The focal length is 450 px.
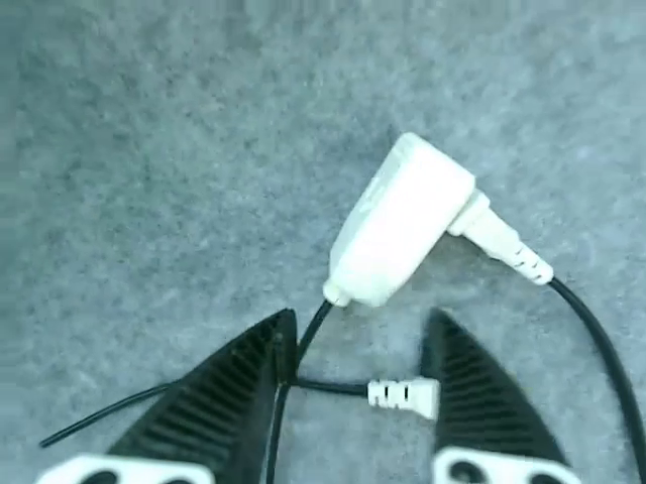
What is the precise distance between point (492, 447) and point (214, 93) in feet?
0.425

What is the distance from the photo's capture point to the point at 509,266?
0.510 feet

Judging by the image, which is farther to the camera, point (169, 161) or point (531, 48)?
point (169, 161)

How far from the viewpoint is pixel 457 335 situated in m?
0.118

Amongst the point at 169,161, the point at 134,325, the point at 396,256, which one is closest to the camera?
the point at 396,256

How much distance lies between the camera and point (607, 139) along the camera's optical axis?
0.140 metres

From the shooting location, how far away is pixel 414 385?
0.165 metres

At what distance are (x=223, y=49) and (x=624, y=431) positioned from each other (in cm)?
19.6

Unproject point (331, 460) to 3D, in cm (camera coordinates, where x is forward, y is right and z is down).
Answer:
(18.6, -0.1, 8.9)

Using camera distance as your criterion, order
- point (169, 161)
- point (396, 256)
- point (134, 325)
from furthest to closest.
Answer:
point (134, 325) → point (169, 161) → point (396, 256)

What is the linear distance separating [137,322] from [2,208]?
0.067 m

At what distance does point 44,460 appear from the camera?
0.206 metres

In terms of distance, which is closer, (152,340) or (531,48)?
(531,48)

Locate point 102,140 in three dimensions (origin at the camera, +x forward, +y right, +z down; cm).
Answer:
(16.1, -8.2, -3.6)

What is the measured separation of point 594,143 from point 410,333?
87mm

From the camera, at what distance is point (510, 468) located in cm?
7.5

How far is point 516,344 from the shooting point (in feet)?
0.536

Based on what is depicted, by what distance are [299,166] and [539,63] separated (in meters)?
0.080

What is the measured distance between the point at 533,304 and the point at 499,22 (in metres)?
0.092

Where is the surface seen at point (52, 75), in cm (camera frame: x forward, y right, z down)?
(15.6, -9.7, -5.7)

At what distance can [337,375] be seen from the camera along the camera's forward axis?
6.90 inches

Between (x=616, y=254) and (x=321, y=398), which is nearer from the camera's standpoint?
(x=616, y=254)

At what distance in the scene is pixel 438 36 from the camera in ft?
0.452
